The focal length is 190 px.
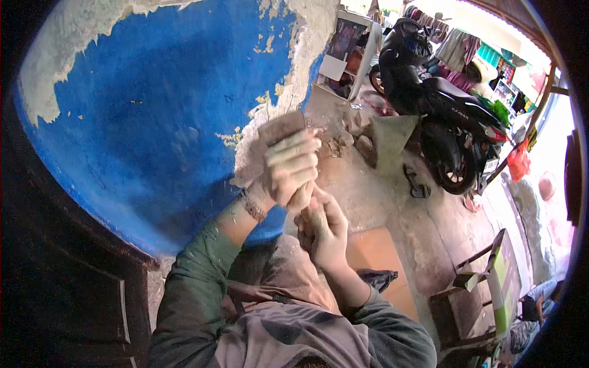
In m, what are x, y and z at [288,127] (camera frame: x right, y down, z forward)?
(-0.003, -0.072, 0.265)

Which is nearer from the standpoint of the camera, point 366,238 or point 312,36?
point 312,36

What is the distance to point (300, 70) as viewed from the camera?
214 millimetres

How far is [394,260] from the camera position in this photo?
2.673 feet

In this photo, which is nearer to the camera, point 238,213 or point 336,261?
point 336,261

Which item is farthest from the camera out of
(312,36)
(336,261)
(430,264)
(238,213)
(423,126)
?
(423,126)

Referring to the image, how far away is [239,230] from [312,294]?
35.4cm

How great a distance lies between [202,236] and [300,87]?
26.8cm

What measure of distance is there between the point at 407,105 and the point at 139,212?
2.044 m

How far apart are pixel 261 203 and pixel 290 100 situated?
15.9 cm

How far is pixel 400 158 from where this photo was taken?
122.6 cm

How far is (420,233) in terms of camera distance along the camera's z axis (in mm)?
970

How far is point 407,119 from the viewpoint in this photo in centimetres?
121.8

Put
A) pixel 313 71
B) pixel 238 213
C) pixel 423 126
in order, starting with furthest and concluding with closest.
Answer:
pixel 423 126 > pixel 238 213 > pixel 313 71

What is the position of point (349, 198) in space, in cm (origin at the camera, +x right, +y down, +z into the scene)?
(32.7, 11.5, 100.5)

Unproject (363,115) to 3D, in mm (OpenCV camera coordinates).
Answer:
(573, -490, 1343)

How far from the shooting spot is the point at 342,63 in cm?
146.1

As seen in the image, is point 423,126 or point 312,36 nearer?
point 312,36

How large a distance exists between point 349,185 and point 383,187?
274mm

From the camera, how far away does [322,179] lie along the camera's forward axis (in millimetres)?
1056

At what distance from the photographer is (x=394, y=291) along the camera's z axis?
743mm

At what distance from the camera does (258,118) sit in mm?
264

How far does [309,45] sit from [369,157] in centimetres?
113.9
